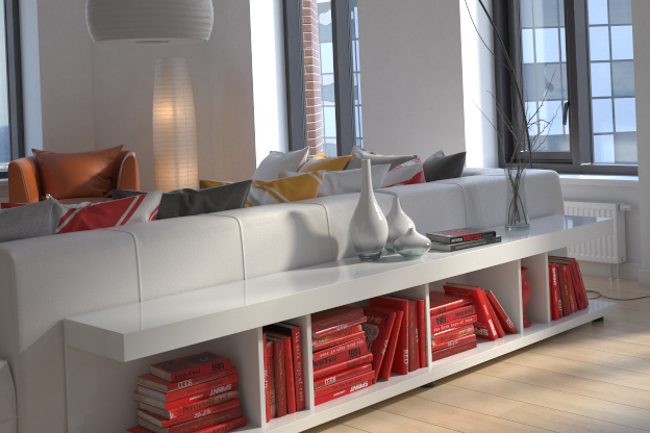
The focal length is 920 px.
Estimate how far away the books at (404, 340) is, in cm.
363.1
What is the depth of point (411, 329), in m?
3.63
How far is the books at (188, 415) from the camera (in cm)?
299.0
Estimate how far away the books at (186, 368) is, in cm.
300.1
